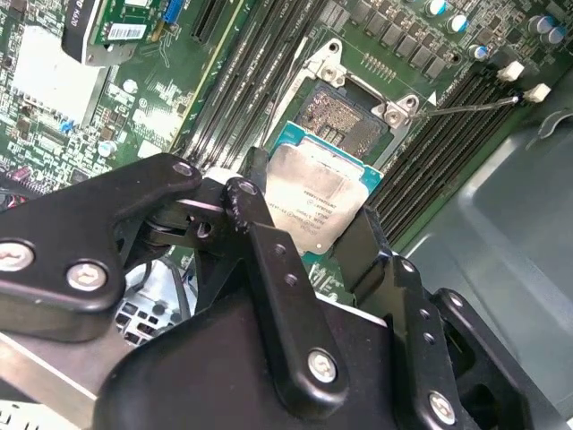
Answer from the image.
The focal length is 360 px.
Q1. Find the distance between the surface at <546, 377> and the camera. I need it in cm. Leave out the unit.
A1. 13.0

Q2. When you look at this picture and think about how far things are from the camera, which would you say is nearer, the surface at <105, 23> or the surface at <383, 82>?
A2. surface at <105, 23>

Q3. Range to the surface at <307, 287> in cm? Leave out the unit.
A3. 8.1

Q4. Distance, the surface at <383, 82> to the surface at <357, 250> in cm? Leave out the unit.
A4. 11.7

